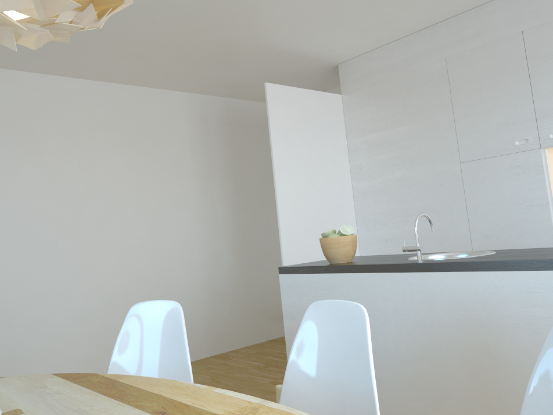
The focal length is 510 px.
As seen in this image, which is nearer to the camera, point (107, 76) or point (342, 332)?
point (342, 332)

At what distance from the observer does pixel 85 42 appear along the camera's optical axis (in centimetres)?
378

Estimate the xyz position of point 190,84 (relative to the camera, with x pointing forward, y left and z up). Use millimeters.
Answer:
(5068, 862, 1228)

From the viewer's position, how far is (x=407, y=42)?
14.2ft

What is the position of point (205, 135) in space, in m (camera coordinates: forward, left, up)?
(5.43, 0.76, 0.77)

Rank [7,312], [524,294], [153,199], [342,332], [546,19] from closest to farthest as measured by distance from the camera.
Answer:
[342,332]
[524,294]
[546,19]
[7,312]
[153,199]

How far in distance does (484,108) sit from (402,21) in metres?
0.93

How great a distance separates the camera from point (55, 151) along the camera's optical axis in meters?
4.37

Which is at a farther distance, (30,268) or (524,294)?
(30,268)

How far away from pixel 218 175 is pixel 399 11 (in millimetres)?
2554

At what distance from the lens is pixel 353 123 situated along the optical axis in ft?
15.7

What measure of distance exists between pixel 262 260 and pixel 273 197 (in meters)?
0.74

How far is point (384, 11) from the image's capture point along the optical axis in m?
3.76

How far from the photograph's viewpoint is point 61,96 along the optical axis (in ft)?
14.6

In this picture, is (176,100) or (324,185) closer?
(324,185)

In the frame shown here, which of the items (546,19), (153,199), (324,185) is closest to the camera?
(546,19)

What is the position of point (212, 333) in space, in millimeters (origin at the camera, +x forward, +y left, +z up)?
(5249, 641, -1268)

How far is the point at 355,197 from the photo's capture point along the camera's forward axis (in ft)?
15.8

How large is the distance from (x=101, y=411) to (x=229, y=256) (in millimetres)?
4136

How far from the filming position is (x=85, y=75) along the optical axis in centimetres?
451

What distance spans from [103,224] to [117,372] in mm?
2592

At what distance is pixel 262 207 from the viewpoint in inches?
231

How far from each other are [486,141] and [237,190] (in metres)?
2.70
